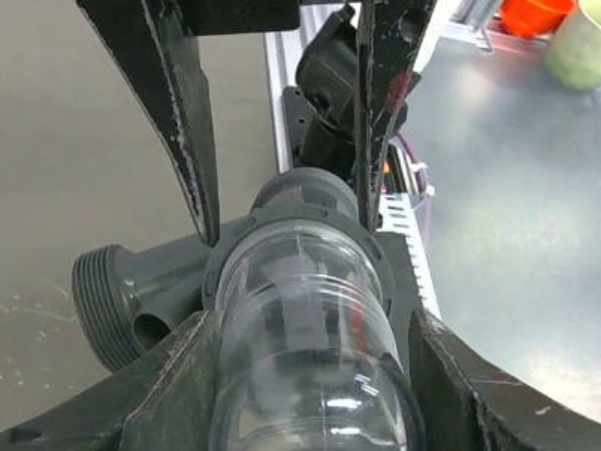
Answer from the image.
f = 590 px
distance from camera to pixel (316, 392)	12.1 cm
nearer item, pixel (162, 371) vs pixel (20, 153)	pixel (162, 371)
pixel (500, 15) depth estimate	81.6 cm
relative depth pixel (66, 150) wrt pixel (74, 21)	-9.4 cm
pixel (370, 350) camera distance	13.3 cm
